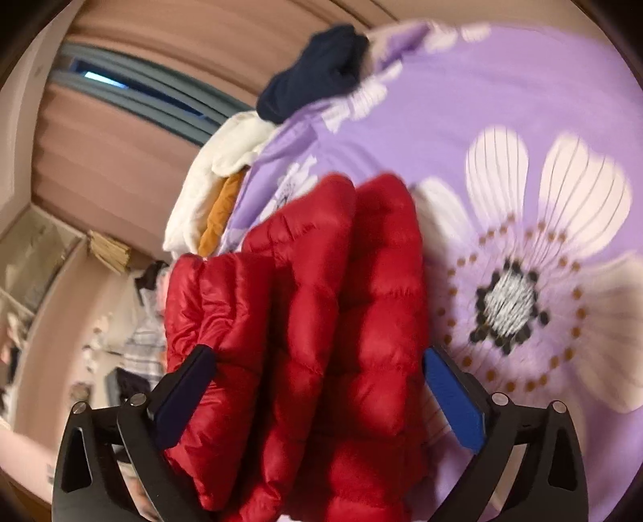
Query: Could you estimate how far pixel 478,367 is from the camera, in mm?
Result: 108
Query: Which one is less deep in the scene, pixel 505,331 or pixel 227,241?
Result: pixel 505,331
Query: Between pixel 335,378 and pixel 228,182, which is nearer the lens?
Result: pixel 335,378
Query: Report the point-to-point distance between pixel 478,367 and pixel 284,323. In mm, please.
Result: 109
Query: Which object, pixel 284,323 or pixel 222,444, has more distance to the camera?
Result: pixel 284,323
